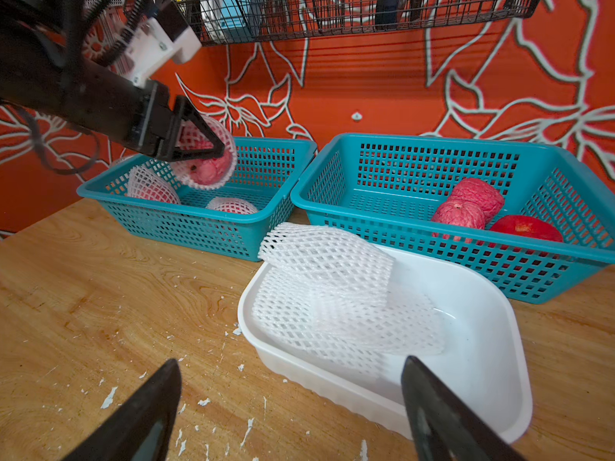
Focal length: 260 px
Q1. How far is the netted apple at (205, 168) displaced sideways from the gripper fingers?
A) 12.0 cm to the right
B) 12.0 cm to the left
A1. B

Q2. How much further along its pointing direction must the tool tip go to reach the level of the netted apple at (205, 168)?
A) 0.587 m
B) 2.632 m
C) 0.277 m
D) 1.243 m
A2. C

